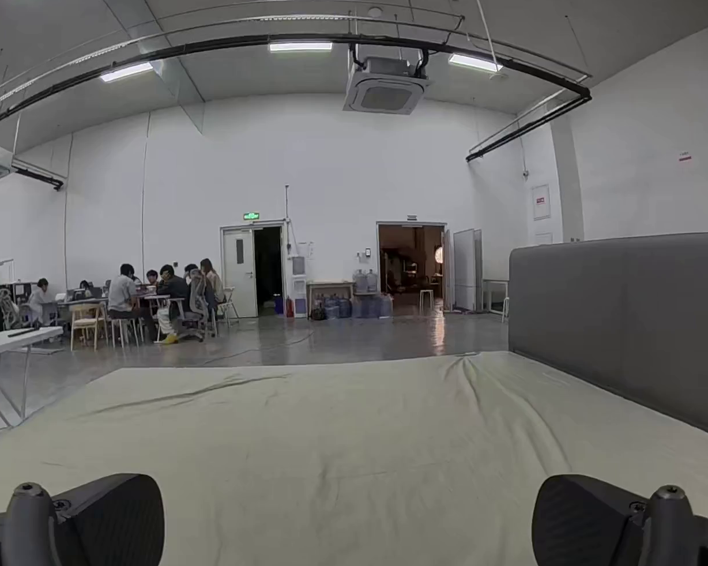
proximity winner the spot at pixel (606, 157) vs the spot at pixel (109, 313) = spot at pixel (109, 313)
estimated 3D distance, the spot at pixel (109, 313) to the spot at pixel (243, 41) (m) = 4.1
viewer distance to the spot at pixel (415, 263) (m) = 8.1
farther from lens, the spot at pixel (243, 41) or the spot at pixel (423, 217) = spot at pixel (423, 217)
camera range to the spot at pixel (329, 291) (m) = 6.8
